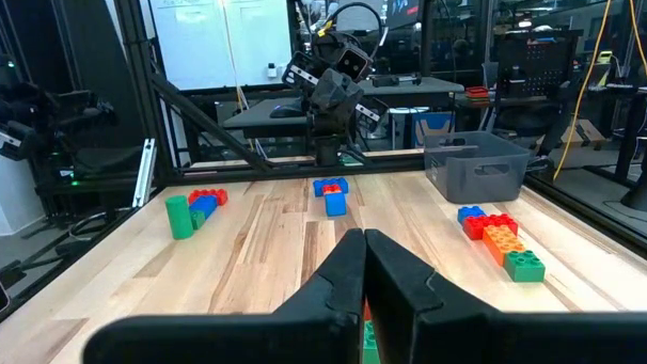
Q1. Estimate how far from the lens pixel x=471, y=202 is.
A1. 57.9 cm

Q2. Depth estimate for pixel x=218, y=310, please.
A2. 36.8 cm

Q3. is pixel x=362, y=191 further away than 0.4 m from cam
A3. yes

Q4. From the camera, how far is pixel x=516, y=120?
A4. 254.9 cm

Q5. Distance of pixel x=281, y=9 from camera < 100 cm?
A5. no

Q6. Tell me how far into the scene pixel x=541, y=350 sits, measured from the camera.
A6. 3.6 cm

